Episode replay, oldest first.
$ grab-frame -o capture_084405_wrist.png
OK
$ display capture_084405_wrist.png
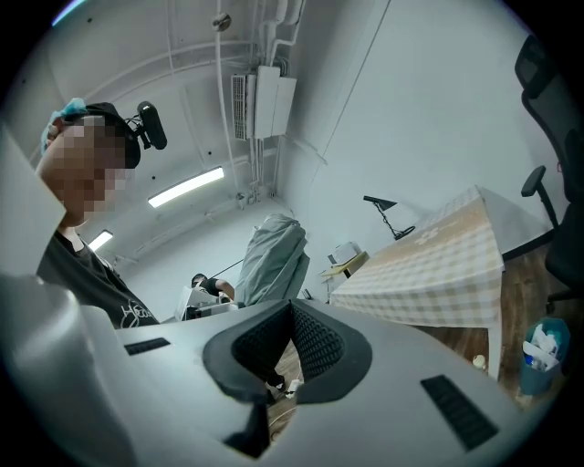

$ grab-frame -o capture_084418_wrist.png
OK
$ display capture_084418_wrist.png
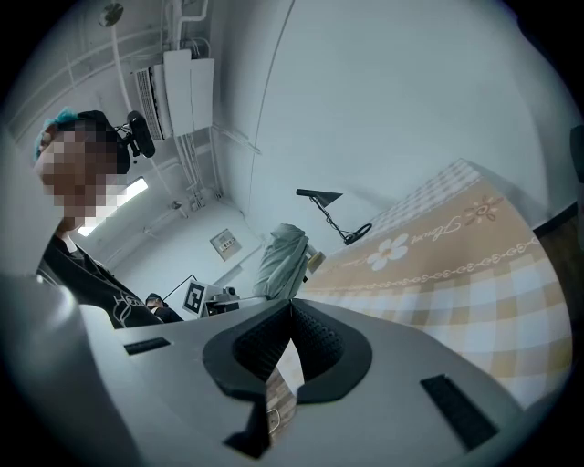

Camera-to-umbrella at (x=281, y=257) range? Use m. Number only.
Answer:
0.23
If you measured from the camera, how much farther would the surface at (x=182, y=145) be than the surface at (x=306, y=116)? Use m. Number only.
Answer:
0.67
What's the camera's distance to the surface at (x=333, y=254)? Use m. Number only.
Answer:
0.98
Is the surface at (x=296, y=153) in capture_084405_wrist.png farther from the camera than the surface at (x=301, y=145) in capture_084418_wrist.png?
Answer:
Yes
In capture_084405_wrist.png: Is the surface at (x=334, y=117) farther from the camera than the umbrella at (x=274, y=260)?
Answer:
Yes
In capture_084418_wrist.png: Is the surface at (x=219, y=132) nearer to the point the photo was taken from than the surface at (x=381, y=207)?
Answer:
No
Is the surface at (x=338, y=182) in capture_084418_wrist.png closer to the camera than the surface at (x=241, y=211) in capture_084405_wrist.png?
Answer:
Yes
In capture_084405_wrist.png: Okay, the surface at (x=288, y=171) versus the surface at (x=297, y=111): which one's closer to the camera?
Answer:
surface at (x=297, y=111)
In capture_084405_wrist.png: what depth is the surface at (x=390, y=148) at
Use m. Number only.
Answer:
1.02
